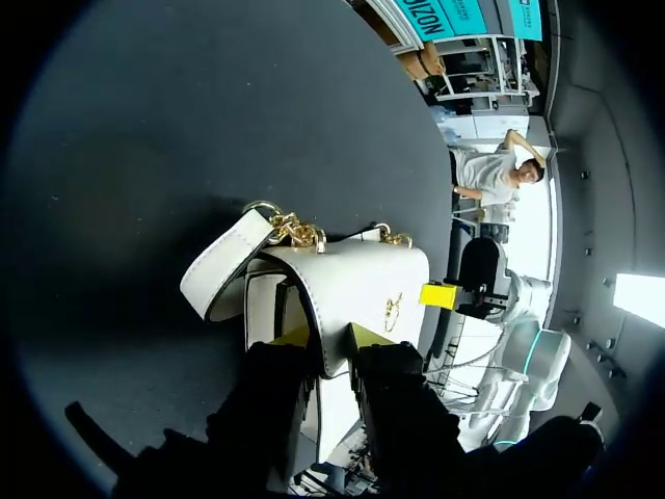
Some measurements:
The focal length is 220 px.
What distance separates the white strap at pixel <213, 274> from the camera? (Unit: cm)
8.0 cm
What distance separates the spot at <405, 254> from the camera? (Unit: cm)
19.1 cm
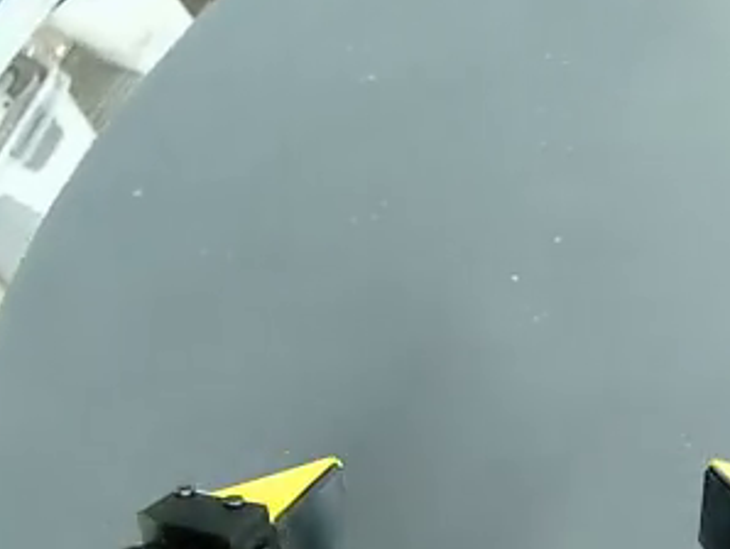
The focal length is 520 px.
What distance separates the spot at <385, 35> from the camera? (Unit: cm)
38.7 cm
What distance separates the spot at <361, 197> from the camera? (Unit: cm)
34.5 cm
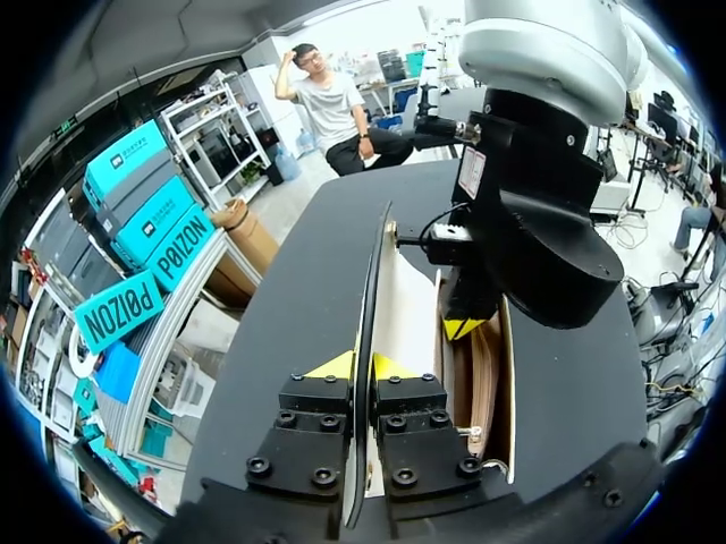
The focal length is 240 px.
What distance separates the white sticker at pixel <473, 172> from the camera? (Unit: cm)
11.0 cm
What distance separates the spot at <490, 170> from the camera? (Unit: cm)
9.1 cm
